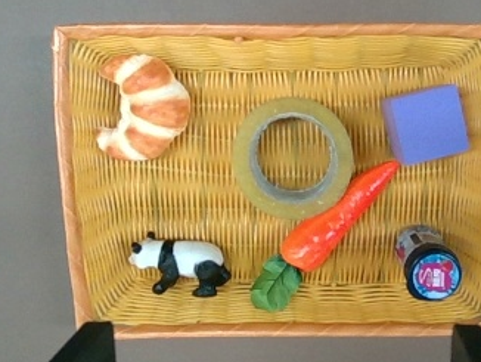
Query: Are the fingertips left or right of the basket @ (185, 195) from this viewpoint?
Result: right
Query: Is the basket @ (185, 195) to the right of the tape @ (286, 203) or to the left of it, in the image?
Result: left
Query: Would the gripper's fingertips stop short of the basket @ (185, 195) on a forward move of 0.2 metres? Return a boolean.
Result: true
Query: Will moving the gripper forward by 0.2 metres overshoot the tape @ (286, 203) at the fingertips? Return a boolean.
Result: false
